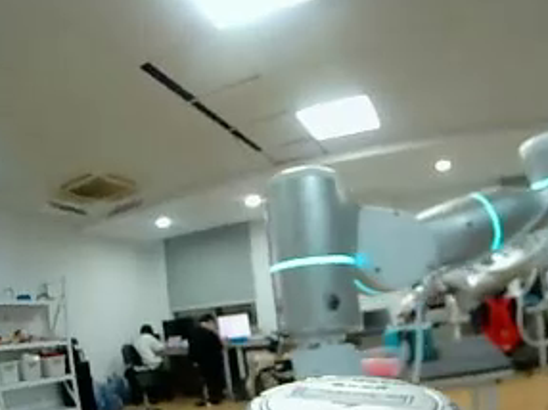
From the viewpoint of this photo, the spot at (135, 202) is 491.3 centimeters away.
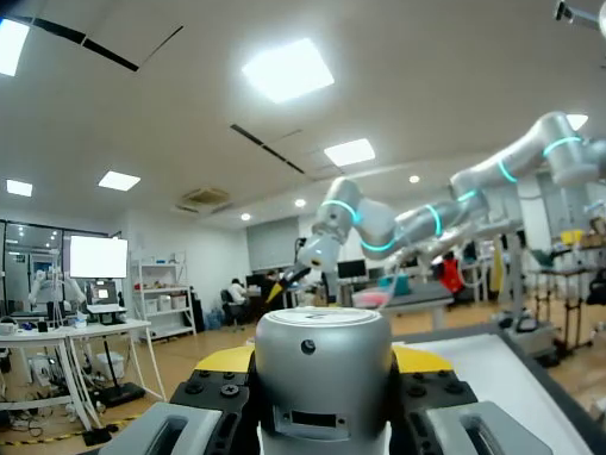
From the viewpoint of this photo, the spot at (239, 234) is 663.5 centimeters away.
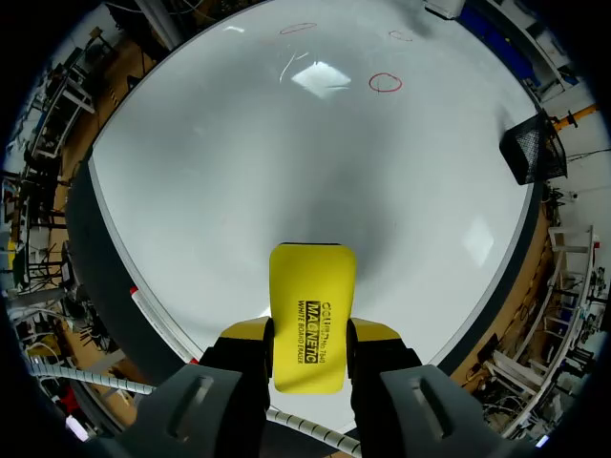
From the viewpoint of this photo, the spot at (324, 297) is 10.8 centimeters away.
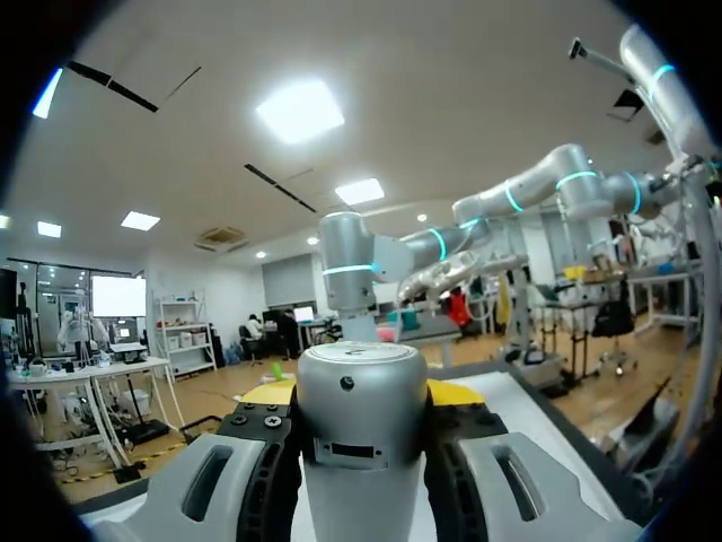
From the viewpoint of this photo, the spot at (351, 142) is 221.7 centimeters away.
